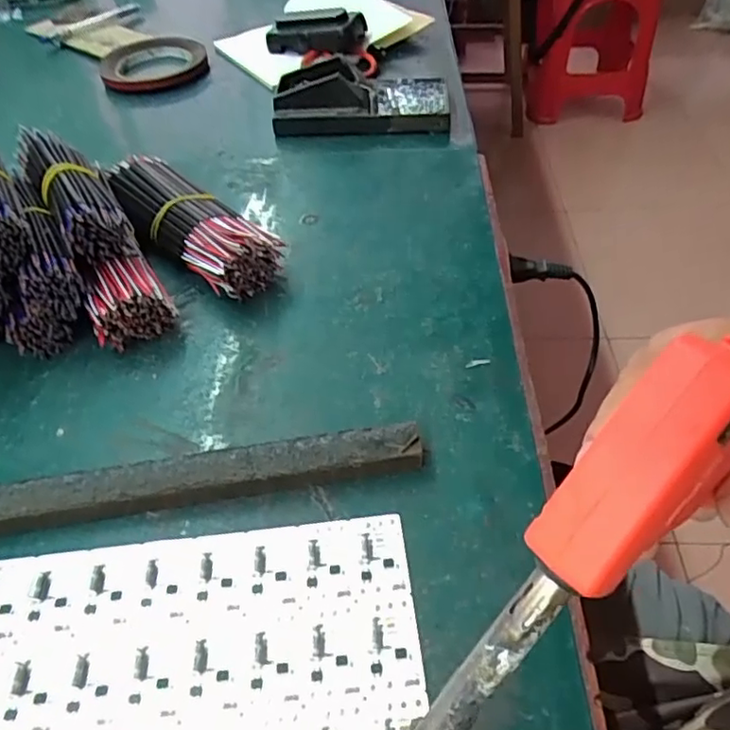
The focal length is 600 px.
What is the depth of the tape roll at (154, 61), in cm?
67.0
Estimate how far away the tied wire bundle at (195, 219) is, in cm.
44.3
